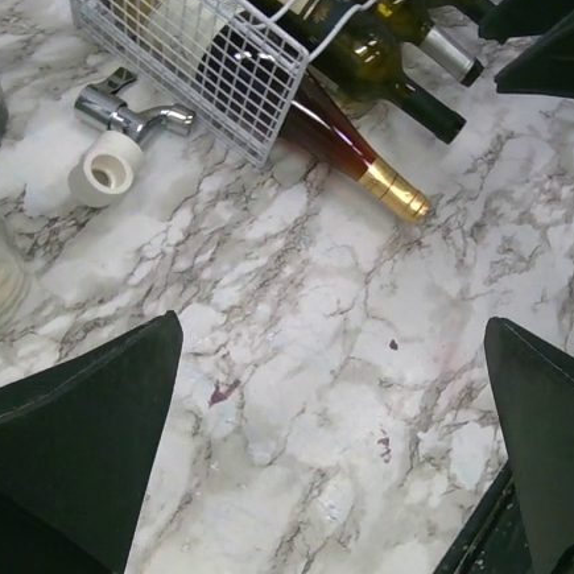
### Would shoving the white tape roll leftward bring it closer to the middle of the picture?
[A] no
[B] yes
A

### When the wrist drifts left in the image from above the green bottle at (364, 62), is it going away from or toward the white tape roll?
[A] away from
[B] toward
B

